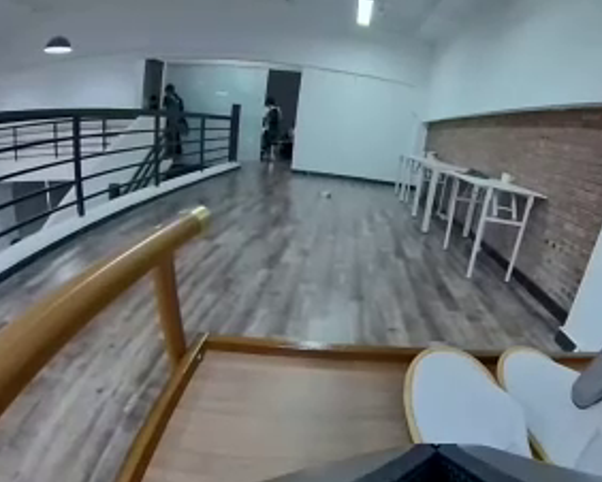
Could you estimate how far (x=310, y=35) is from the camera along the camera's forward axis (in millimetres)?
5430

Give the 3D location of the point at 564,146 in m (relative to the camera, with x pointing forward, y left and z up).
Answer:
(1.760, -1.771, 0.766)

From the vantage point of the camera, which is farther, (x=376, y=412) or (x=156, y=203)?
(x=156, y=203)

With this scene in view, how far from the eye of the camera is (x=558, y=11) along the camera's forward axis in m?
1.75

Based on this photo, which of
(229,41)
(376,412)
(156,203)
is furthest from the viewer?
(229,41)

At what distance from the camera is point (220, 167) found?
599.1 cm

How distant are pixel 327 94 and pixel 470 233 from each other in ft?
11.94

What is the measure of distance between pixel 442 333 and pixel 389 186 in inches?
179.71

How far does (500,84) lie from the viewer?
2.66 meters

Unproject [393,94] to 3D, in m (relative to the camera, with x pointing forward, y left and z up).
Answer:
(5.325, -1.438, 2.568)

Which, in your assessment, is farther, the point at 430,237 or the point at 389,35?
the point at 389,35

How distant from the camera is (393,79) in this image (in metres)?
5.27

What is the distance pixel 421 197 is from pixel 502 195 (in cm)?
213.0

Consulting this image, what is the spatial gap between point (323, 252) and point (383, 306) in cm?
88.9

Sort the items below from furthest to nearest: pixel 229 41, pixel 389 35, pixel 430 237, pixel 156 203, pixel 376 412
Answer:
1. pixel 229 41
2. pixel 389 35
3. pixel 156 203
4. pixel 430 237
5. pixel 376 412

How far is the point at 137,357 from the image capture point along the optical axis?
4.489ft

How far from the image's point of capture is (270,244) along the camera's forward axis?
2.70m

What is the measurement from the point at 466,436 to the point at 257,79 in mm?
6625

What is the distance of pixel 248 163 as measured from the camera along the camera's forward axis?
253.39 inches

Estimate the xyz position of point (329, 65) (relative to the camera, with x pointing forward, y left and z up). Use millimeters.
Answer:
(5473, -330, 3031)

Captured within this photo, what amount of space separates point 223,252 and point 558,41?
2954mm

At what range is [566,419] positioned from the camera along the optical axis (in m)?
0.20

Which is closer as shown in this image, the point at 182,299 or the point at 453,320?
the point at 453,320
